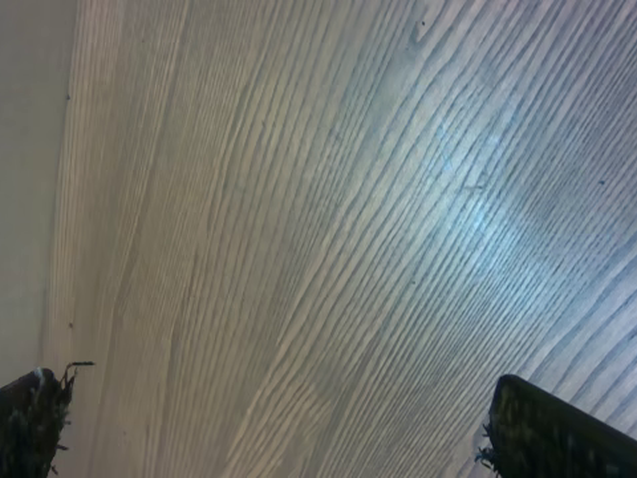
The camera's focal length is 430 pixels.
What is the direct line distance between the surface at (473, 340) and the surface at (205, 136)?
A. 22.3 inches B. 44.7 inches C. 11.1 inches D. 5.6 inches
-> C.
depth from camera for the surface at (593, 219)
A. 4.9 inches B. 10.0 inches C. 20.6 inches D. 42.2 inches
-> B.
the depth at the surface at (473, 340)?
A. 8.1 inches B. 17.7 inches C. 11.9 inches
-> C.
